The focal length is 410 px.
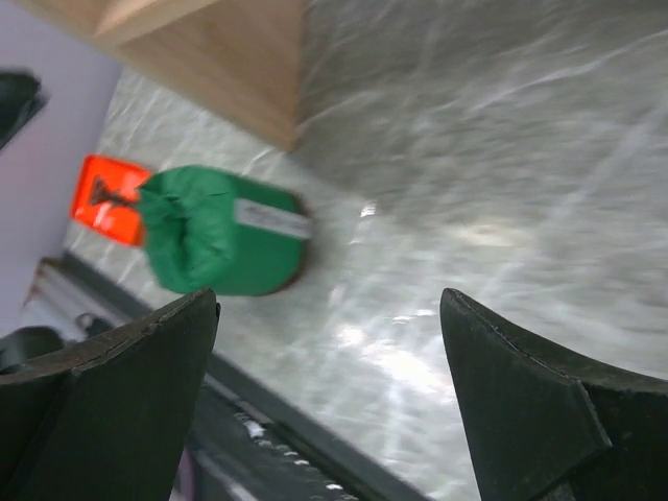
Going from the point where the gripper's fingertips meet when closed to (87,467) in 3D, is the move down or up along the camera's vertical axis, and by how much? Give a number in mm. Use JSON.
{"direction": "down", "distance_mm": 23}

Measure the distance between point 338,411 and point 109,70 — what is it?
0.639 metres

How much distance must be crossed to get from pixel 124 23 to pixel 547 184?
1.011 feet

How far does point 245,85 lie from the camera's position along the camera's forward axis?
0.378 m

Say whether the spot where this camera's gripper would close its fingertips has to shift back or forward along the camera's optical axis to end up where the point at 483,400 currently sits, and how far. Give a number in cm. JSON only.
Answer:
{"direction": "back", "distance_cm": 4.4}

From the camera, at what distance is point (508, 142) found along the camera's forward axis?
331 millimetres

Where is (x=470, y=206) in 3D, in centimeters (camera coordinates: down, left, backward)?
(-3.5, -10.6, -33.9)

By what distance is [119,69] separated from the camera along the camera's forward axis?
0.664 m

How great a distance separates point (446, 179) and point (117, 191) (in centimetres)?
46.0

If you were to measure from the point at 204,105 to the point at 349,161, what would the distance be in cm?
14.2

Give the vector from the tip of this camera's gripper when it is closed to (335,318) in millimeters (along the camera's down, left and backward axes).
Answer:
(48, 1, -237)

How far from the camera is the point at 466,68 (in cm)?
35.8

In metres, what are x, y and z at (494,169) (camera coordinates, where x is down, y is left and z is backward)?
(-0.064, -0.124, -0.334)

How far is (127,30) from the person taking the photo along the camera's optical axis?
9.84 inches

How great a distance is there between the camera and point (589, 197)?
297 millimetres

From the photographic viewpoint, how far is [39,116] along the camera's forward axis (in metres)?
0.600

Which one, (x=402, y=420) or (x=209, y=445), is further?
(x=209, y=445)

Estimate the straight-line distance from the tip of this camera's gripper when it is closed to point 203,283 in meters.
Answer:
0.209

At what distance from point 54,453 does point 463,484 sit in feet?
1.037

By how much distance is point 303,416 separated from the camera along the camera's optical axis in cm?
39.1

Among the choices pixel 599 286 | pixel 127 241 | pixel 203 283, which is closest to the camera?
pixel 599 286

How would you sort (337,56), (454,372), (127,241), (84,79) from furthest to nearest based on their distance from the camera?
(84,79)
(127,241)
(337,56)
(454,372)

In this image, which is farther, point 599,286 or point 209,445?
point 209,445

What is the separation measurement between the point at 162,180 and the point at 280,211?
0.104 m

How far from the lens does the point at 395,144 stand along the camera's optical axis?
382 millimetres

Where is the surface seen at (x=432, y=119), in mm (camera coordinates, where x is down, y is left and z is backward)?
(-116, -81, -367)

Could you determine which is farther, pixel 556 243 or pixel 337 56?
pixel 337 56
